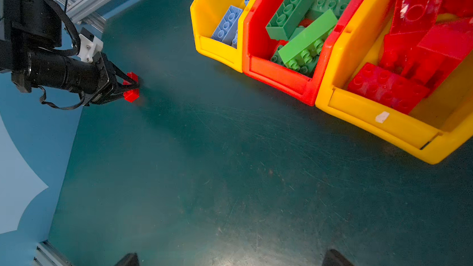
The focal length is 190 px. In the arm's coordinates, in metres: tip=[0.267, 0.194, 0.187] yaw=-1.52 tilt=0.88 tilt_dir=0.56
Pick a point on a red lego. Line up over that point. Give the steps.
Red lego: pixel (376, 84)
Spot straight below the gripper: (291, 233)
Offset right in the picture: about 0.110 m
Offset up in the picture: about 0.149 m
Picture right, in the arm's axes = (cos(yaw), sin(yaw)) = (cos(-1.52), sin(-1.52)) = (0.051, -0.999)
Picture up, in the arm's axes = (-sin(yaw), cos(yaw)) = (0.999, 0.051)
Move = offset right * picture right + offset up * picture up = 0.110 * (0.051, -0.999) + 0.149 * (0.999, 0.051) = (0.154, -0.102) m
Goal = tip + move = (0.267, 0.194) + (0.154, -0.102) = (0.421, 0.092) m
Distance to move = sqrt(0.154^2 + (-0.102)^2) = 0.185 m
Lined up before the move (within 0.02 m)? 0.185 >= 0.02, so no
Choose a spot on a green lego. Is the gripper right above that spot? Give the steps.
Green lego: pixel (289, 15)
Spot straight below the gripper: (291, 233)
Offset right in the picture: about 0.034 m
Offset up in the picture: about 0.260 m
Picture right, in the arm's axes = (cos(yaw), sin(yaw)) = (cos(-1.52), sin(-1.52)) = (0.051, -0.999)
Picture up, in the arm's axes = (-sin(yaw), cos(yaw)) = (0.999, 0.051)
Move = offset right * picture right + offset up * picture up = 0.034 * (0.051, -0.999) + 0.260 * (0.999, 0.051) = (0.261, -0.021) m
Goal = tip + move = (0.267, 0.194) + (0.261, -0.021) = (0.528, 0.173) m
Distance to move = sqrt(0.261^2 + (-0.021)^2) = 0.262 m
Lined up (within 0.02 m)? 0.262 >= 0.02, so no
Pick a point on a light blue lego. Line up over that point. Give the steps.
Light blue lego: pixel (223, 35)
Spot straight below the gripper: (291, 233)
Offset right in the picture: about -0.075 m
Offset up in the picture: about 0.303 m
Picture right, in the arm's axes = (cos(yaw), sin(yaw)) = (cos(-1.52), sin(-1.52)) = (0.051, -0.999)
Picture up, in the arm's axes = (-sin(yaw), cos(yaw)) = (0.999, 0.051)
Move = offset right * picture right + offset up * picture up = -0.075 * (0.051, -0.999) + 0.303 * (0.999, 0.051) = (0.299, 0.090) m
Goal = tip + move = (0.267, 0.194) + (0.299, 0.090) = (0.566, 0.284) m
Distance to move = sqrt(0.299^2 + 0.090^2) = 0.312 m
Lined up before the move (within 0.02 m)? 0.312 >= 0.02, so no
